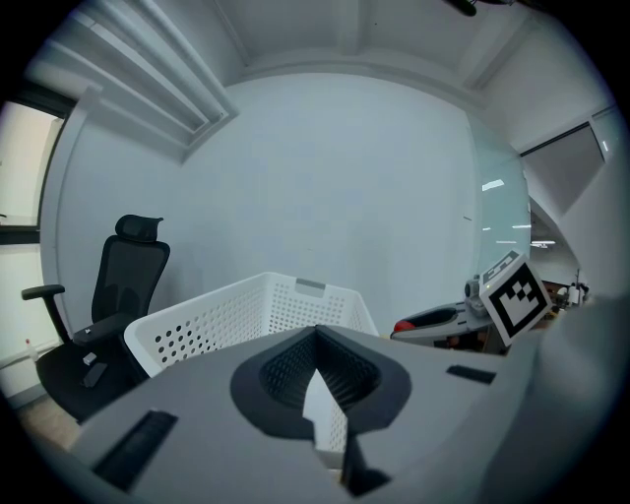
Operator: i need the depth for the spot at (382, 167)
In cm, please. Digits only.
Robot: 80.8
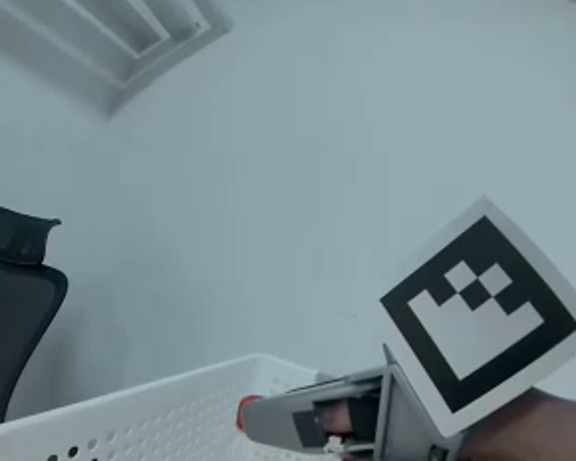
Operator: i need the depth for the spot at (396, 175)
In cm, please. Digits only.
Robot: 87.5
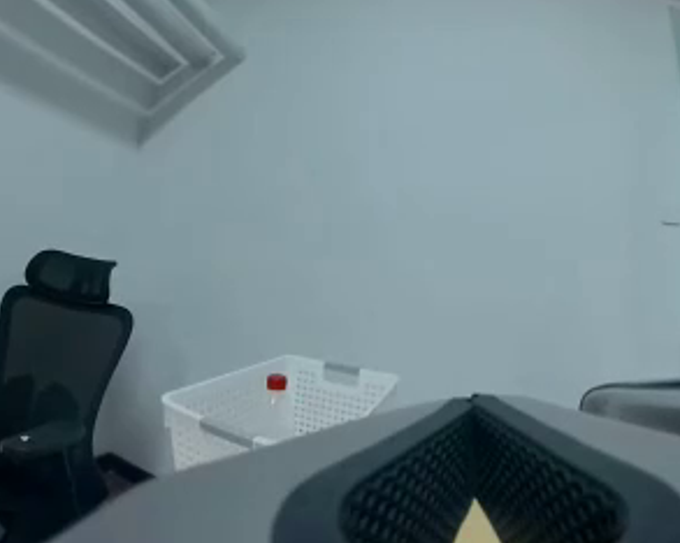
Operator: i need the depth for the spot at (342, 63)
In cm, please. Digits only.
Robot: 133.4
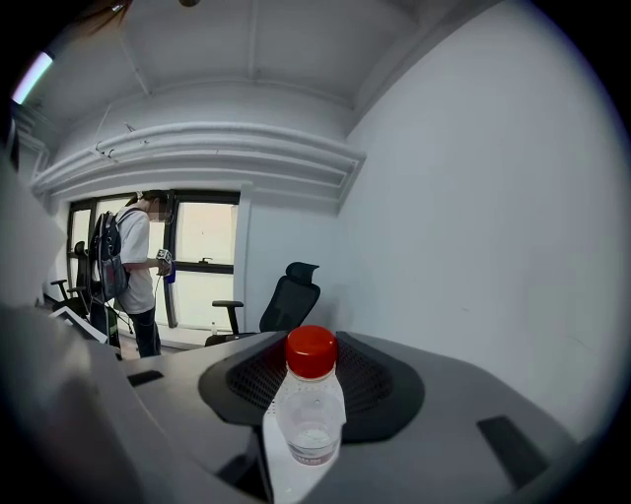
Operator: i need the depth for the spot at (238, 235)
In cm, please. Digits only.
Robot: 133.5
